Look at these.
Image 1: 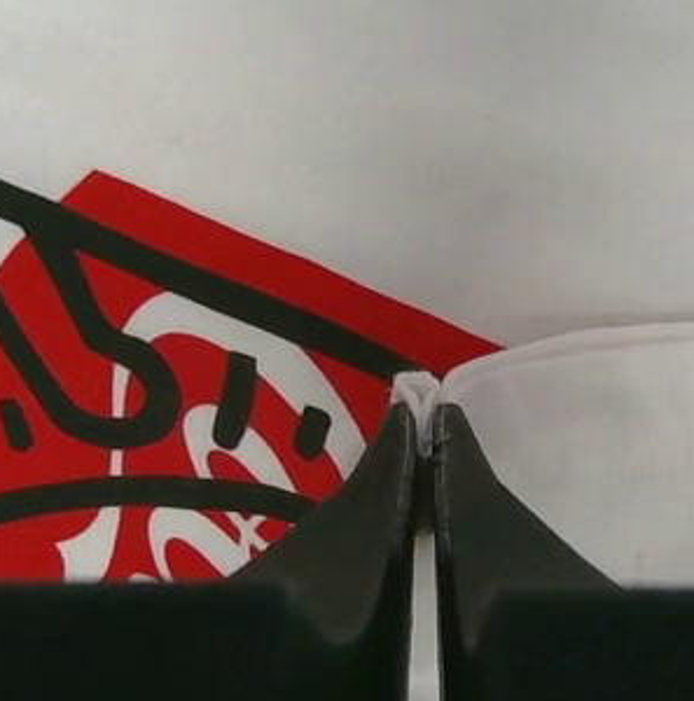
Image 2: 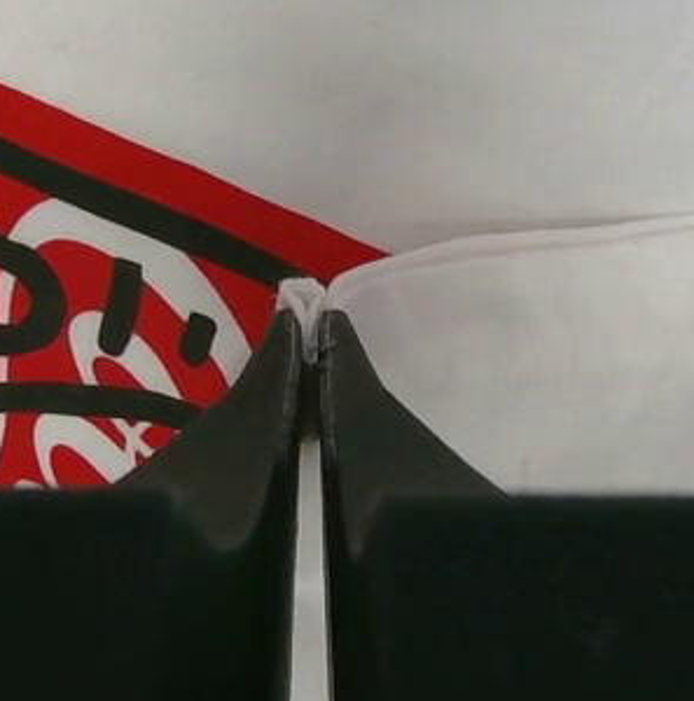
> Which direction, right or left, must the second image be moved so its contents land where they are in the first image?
Right.
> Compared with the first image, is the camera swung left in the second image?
No.
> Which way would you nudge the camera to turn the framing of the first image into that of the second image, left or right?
Right.
